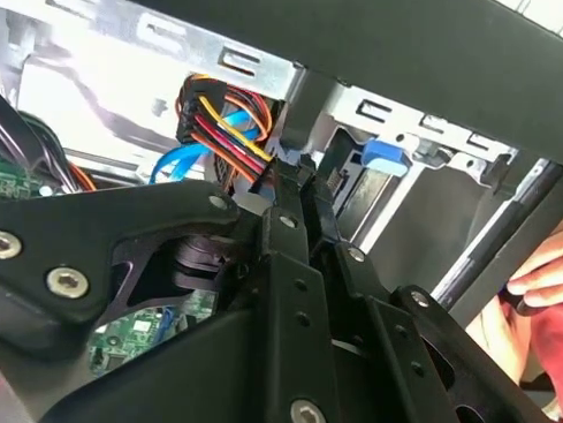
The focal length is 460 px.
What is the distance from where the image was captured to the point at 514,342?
492mm

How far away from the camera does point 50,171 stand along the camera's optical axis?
231 millimetres

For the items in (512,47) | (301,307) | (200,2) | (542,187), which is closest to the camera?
(301,307)

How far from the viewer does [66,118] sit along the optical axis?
29.3 centimetres

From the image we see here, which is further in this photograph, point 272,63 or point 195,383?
point 272,63

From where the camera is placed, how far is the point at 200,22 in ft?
0.383

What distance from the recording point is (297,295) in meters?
0.090

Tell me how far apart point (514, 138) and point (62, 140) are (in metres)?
0.267

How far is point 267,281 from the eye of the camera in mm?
91

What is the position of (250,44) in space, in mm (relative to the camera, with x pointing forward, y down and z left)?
(123, -45, 8)

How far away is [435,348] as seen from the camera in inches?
4.39

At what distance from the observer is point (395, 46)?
13.3 cm

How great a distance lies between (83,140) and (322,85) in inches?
8.68

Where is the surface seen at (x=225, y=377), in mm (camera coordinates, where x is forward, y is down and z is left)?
(74, 27, 9)

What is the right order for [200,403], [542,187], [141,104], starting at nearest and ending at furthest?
[200,403] < [542,187] < [141,104]

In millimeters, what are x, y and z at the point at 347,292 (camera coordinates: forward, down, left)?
(114, 20, -16)

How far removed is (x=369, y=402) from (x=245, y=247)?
0.160ft

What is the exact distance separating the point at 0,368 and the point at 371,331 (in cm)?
6.9

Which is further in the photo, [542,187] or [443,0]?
[542,187]

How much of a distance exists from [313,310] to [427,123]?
0.308 ft

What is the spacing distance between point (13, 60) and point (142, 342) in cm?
27.4

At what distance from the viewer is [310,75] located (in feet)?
0.445

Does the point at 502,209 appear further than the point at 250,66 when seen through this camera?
Yes
